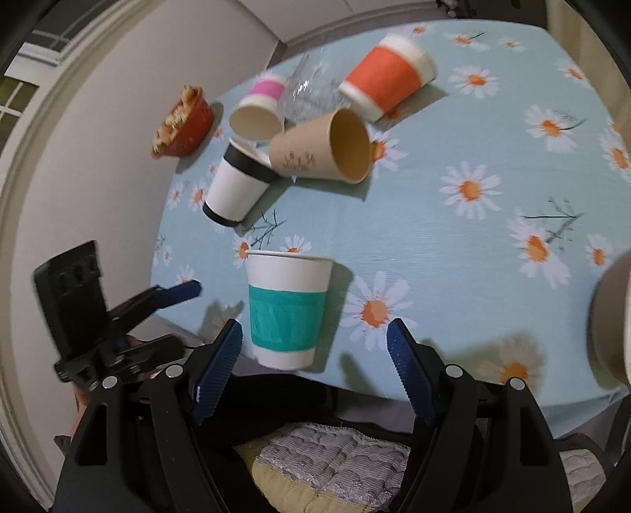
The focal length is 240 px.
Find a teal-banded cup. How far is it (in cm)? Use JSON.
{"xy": [288, 283], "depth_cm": 17.0}
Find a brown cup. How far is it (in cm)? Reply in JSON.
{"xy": [303, 148], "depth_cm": 19.3}
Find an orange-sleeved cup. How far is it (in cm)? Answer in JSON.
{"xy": [397, 66], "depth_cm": 15.9}
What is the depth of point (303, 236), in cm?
24.7
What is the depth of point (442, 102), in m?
0.18
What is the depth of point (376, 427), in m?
0.53
